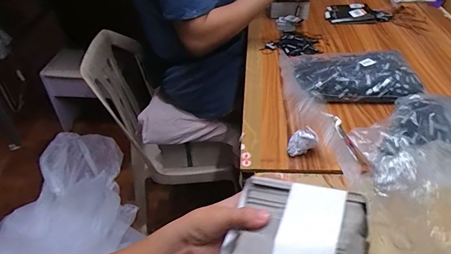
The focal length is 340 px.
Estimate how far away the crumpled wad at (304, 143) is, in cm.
55.5
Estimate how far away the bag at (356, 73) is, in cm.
72.8
